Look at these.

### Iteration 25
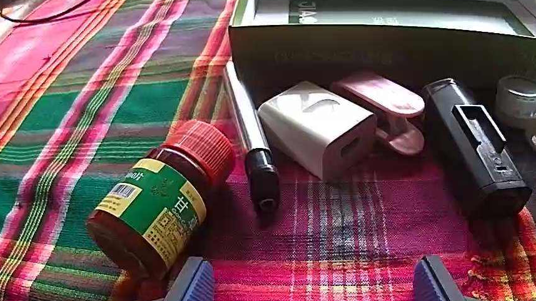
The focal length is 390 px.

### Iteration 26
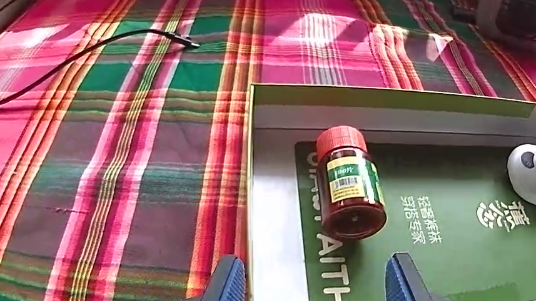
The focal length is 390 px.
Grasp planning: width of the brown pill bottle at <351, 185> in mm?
30 mm
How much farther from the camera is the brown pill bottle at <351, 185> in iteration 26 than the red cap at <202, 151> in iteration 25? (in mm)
49 mm
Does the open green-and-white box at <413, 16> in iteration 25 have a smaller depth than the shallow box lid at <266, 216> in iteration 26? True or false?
false
